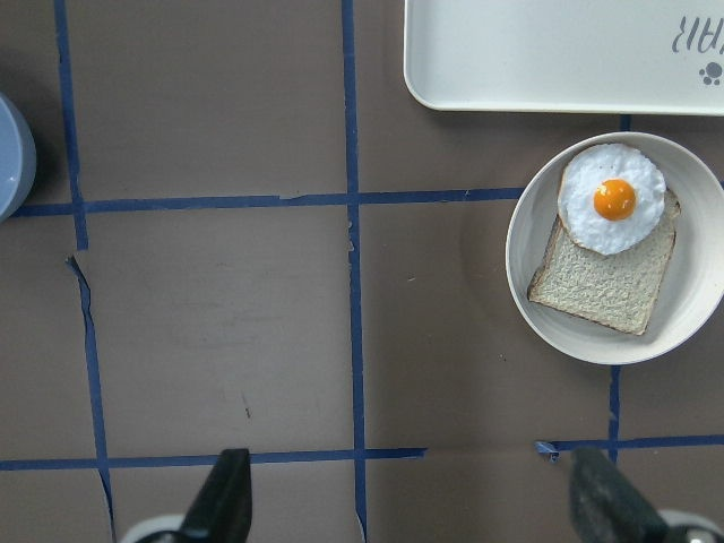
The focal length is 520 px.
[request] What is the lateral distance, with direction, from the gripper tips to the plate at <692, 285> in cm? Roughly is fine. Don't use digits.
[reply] Right twenty-eight centimetres
